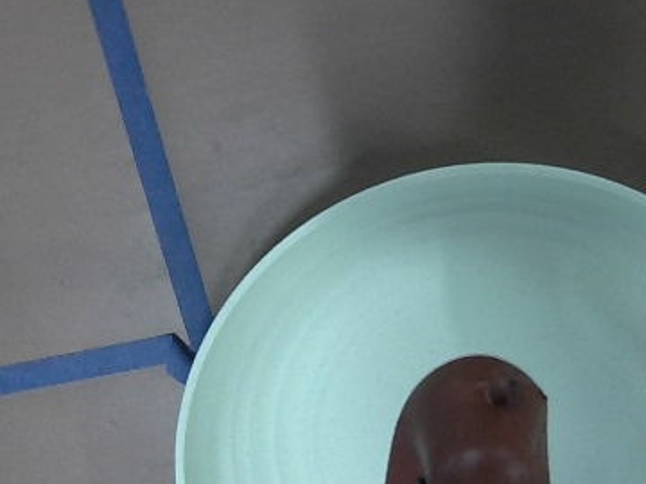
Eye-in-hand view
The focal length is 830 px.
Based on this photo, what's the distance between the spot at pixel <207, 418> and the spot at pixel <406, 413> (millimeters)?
113 millimeters

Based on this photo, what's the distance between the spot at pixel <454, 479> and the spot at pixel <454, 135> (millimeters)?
143 millimeters

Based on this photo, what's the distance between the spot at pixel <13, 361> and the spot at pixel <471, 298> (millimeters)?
156 millimeters

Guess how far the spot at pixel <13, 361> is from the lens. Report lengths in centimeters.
29.3 centimeters

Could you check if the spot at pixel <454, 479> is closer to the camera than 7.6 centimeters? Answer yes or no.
no

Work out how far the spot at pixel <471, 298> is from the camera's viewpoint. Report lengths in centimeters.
27.1 centimeters

